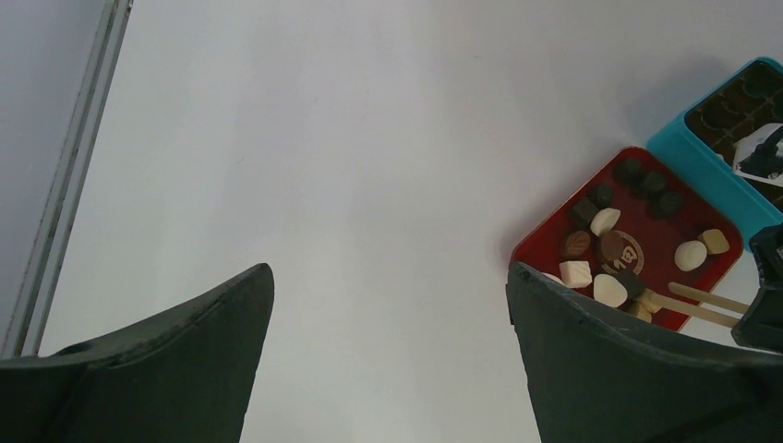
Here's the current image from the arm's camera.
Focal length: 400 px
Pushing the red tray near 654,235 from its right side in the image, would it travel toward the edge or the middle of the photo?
The middle
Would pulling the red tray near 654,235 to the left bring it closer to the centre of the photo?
Yes
